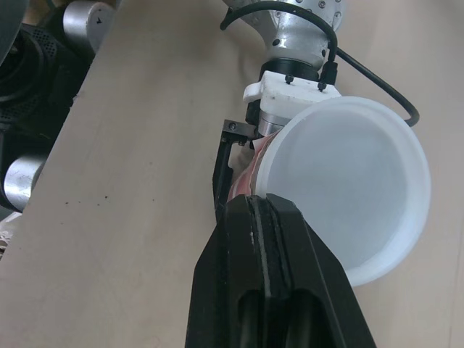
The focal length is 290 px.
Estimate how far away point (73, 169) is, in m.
0.245
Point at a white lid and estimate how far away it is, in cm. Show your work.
Position in the image: (351, 188)
Opposite edges: (291, 119), (416, 240)
Size in the image = sqrt((416 - 291)**2 + (240 - 119)**2) = 174 px
Actual size ~ 6.8 cm
Distance from the camera = focal length * actual size / size in the image = 290 * 6.8 / 174 = 11.3 cm
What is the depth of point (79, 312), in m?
0.226
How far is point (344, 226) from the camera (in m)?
0.117
